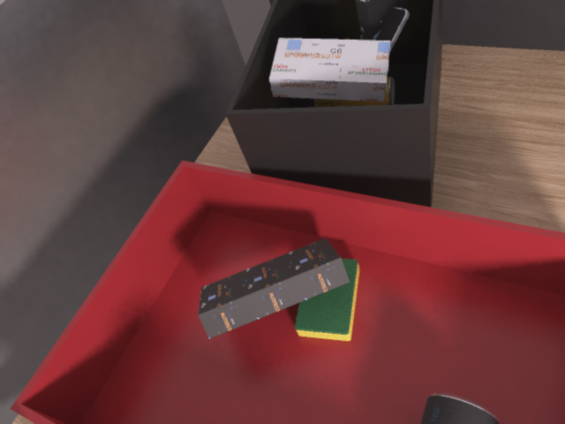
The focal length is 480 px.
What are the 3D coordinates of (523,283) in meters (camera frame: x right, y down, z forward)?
(0.311, 0.092, 0.617)

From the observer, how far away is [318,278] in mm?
589

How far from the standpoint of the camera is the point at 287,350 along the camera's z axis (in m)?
0.646

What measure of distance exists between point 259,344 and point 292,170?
0.250 metres

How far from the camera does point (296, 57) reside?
692 mm

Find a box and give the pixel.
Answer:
(330, 69)

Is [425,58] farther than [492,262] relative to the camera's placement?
Yes

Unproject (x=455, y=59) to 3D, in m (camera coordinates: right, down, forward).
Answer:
(0.331, -0.292, 0.919)

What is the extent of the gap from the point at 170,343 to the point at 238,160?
360 mm

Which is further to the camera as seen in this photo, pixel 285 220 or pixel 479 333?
pixel 285 220

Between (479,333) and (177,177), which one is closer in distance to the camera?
(479,333)

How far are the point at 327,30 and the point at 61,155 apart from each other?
544mm

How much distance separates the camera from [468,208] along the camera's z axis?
71.3 cm

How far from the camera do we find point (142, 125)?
99.8cm

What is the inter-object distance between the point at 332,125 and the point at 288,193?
0.403 feet

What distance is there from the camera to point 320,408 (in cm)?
59.1

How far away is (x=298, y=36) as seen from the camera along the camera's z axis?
0.891 m

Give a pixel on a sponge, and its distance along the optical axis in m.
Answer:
[330, 309], 0.638 m

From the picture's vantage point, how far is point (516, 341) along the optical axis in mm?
582
